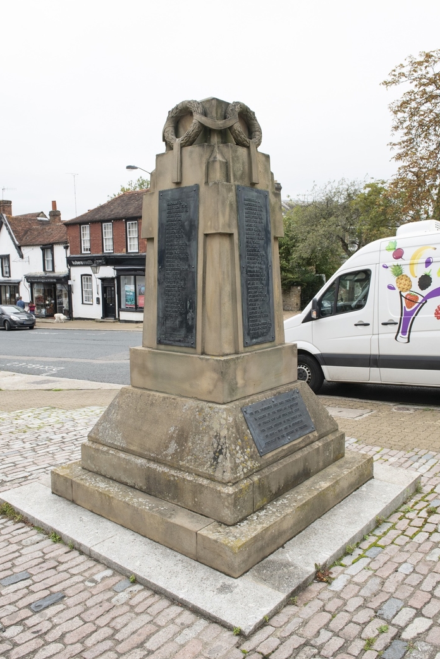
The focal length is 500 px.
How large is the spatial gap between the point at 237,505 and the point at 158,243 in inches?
90.0

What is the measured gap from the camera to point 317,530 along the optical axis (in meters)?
3.79

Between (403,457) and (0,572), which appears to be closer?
(0,572)

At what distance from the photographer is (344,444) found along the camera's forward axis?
15.9 ft

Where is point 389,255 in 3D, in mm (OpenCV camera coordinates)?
(2721, -1182, 8063)

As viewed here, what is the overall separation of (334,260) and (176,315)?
109 feet

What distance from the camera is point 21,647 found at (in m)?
2.79

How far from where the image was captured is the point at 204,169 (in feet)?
13.2

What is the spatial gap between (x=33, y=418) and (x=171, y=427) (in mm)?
4742

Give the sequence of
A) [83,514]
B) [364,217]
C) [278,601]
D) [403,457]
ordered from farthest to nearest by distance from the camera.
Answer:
[364,217], [403,457], [83,514], [278,601]

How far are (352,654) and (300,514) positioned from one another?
3.81 feet

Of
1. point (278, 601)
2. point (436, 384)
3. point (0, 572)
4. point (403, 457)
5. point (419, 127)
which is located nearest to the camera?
point (278, 601)

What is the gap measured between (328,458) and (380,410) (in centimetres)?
367

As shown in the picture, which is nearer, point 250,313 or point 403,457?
point 250,313

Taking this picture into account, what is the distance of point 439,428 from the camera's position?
22.3 ft

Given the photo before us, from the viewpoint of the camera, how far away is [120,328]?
2835cm

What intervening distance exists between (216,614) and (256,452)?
4.07ft

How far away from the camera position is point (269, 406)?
4243 mm

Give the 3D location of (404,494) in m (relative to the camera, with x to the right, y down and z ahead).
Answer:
(1.65, 1.48, 4.51)

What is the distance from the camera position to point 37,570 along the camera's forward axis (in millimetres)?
3522

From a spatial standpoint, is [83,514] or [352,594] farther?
[83,514]

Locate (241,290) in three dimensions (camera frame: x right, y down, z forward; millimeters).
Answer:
(178, -318, 4109)

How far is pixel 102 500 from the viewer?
4.08 m
